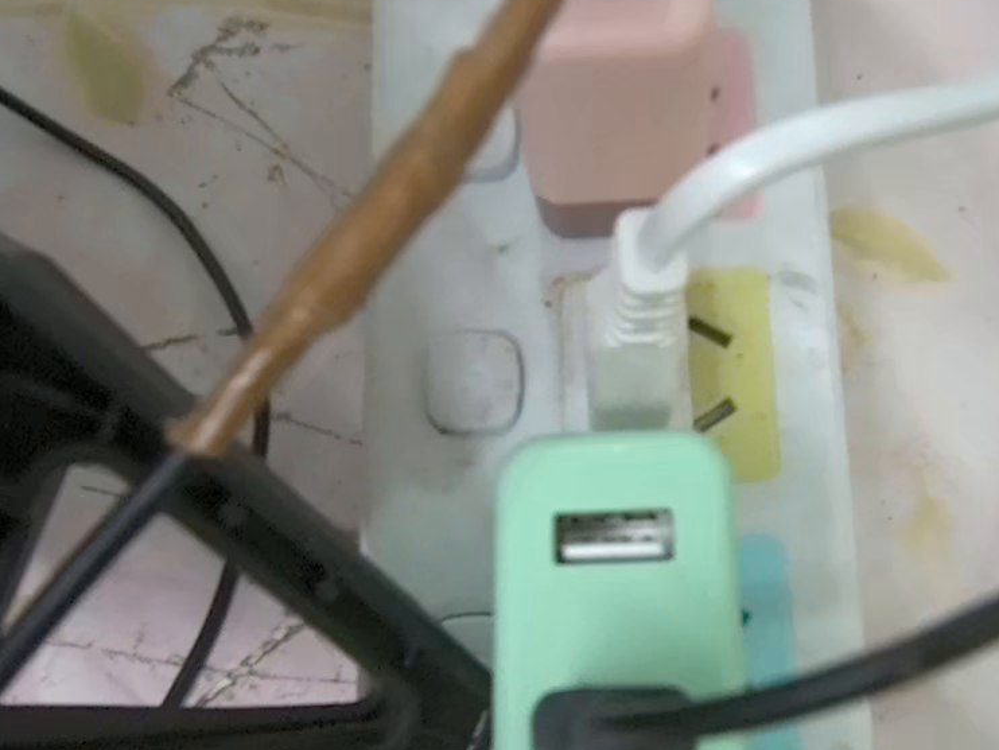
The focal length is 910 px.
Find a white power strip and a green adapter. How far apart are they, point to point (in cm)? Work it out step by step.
White power strip: pixel (469, 381), depth ~ 14.7 cm
Green adapter: pixel (613, 521), depth ~ 9.1 cm
Offset across the image ~ 3.1 cm
Depth offset = 14.7 - 9.1 = 5.6 cm
Straight-line distance = sqrt(offset across the image**2 + depth offset**2) = sqrt(3.1**2 + 5.6**2) = 6.4 cm
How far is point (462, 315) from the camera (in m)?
0.150
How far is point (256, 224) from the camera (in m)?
0.183
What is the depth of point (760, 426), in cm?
14.7
